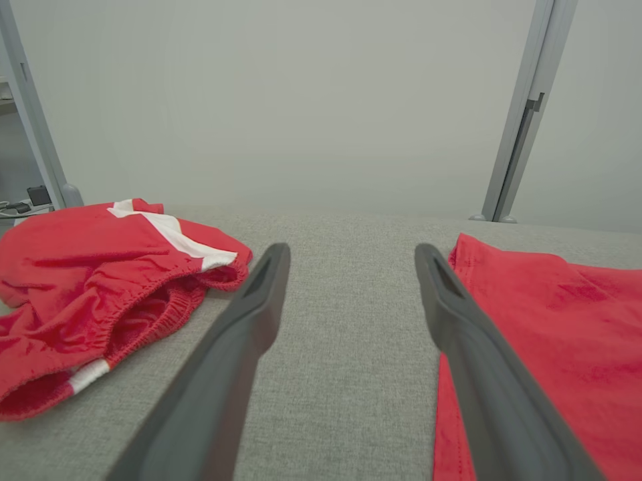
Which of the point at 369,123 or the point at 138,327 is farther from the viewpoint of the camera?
the point at 369,123

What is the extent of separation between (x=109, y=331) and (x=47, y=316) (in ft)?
0.15

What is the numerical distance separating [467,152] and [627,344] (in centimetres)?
50.8

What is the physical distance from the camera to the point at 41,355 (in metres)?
0.20

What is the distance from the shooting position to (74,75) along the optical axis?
70.2cm

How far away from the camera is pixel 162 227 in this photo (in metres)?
0.32

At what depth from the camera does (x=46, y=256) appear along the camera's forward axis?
0.28m

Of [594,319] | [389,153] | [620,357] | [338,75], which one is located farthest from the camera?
[389,153]

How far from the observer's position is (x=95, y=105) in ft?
2.40

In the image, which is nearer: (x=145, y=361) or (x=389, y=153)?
(x=145, y=361)

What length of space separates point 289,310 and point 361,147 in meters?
0.49

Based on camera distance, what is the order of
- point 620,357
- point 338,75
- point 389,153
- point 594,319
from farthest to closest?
point 389,153
point 338,75
point 594,319
point 620,357

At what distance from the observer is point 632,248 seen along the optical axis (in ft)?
1.13

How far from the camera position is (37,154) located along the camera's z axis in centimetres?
82.8

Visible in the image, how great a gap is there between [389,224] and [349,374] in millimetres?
226

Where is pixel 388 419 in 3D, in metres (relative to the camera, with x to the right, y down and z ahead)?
(0.039, 0.105, 0.189)

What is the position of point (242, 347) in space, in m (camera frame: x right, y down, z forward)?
(-0.017, 0.023, 0.074)

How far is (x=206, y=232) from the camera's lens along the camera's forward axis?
1.124 feet

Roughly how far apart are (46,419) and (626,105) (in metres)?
0.89

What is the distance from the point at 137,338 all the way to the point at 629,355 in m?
0.33

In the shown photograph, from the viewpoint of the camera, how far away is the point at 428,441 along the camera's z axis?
0.18 meters

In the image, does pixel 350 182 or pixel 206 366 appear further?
pixel 350 182

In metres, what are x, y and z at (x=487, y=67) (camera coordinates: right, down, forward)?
(0.305, -0.319, 0.553)
